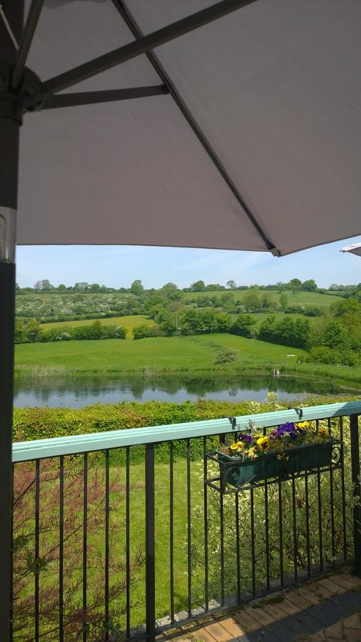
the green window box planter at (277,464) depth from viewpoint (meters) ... 3.2
